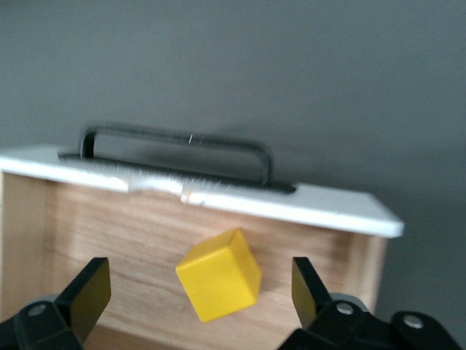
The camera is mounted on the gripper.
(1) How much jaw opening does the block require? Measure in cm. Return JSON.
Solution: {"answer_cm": 6.5}
